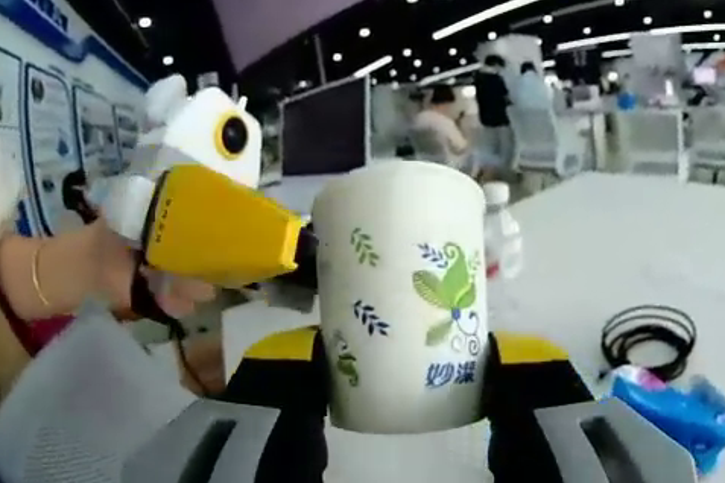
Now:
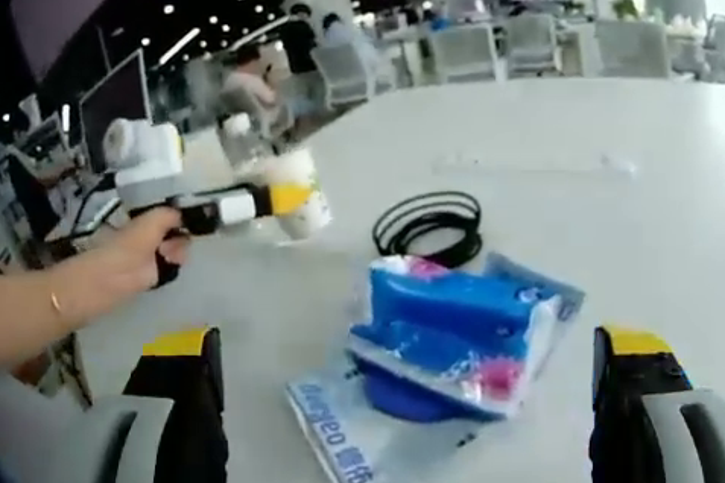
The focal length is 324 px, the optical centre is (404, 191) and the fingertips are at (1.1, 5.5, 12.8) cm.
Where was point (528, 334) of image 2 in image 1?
[721, 453]
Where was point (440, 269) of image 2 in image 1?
[658, 382]
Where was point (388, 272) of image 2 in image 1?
[627, 381]
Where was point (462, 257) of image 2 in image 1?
[673, 373]
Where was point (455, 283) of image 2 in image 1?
[671, 398]
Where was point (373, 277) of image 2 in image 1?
[615, 383]
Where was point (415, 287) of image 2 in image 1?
[650, 400]
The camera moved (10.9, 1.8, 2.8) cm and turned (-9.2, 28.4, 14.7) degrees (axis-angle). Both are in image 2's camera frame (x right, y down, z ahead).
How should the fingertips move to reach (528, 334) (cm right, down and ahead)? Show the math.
In image 1: (721, 453)
Lens distortion: too large to triangulate
Depth by eye ≈ 16.5 cm
Right of the camera ≈ 7.2 cm
Down from the camera ≈ 8.3 cm
Offset = (right, down, depth) - fingertips = (7.2, 8.3, 16.5) - (1.1, 5.5, 12.8) = (6.1, 2.8, 3.7) cm
Between the fingers? no
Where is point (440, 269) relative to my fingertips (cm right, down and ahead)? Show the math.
In image 1: (658, 382)
Lens distortion: too large to triangulate
Depth by eye ≈ 25.8 cm
Right of the camera ≈ 2.9 cm
Down from the camera ≈ 6.4 cm
Offset = (right, down, depth) - fingertips = (2.9, 6.4, 25.8) - (1.1, 5.5, 12.8) = (1.8, 0.9, 13.0) cm
Between the fingers? no
